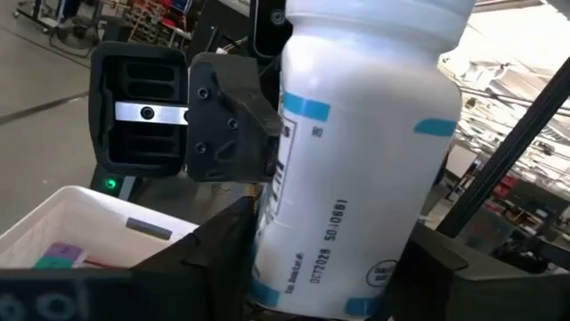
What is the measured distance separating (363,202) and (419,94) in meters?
0.027

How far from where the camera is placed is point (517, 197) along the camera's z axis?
364.6 centimetres

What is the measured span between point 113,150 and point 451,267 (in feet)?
0.489

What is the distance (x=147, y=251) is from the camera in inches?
21.05

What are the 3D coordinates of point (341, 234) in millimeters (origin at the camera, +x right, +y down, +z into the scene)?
(13, 17, 70)

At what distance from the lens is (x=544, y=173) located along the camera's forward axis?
11.659 ft

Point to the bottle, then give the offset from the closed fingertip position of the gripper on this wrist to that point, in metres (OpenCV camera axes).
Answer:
(357, 160), offset (0.005, -0.020, -0.046)

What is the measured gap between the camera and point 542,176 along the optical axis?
355.4 centimetres

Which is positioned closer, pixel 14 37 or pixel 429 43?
pixel 429 43

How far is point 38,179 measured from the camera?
6.186ft

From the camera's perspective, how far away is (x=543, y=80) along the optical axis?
12.894ft

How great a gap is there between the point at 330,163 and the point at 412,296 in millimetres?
44

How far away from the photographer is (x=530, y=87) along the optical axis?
4.023 m

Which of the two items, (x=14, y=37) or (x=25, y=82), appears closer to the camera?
(x=25, y=82)

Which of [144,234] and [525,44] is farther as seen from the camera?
[525,44]

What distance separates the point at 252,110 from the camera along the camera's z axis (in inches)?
3.72

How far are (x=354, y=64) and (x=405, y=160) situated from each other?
0.95 inches

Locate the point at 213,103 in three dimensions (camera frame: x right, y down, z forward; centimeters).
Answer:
(-3.4, -2.7, 13.2)
